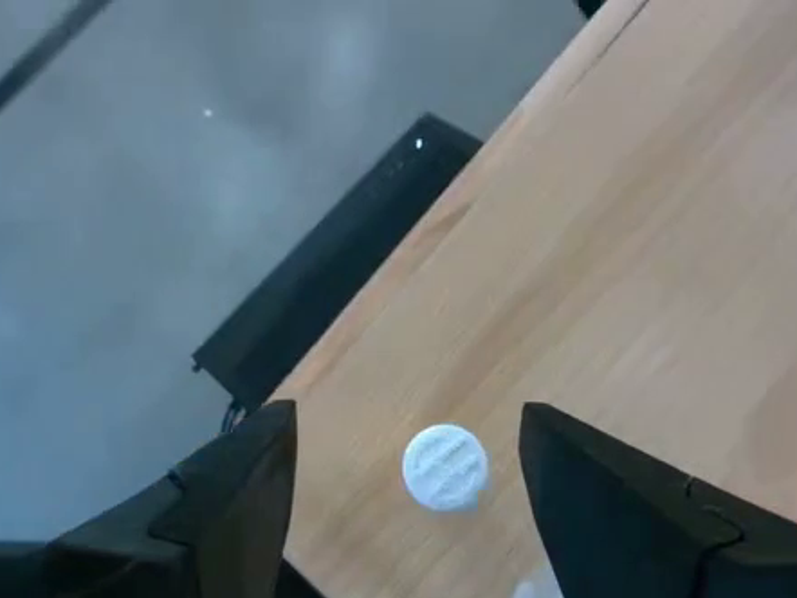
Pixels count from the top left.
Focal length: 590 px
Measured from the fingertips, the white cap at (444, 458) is 1.8 cm away.
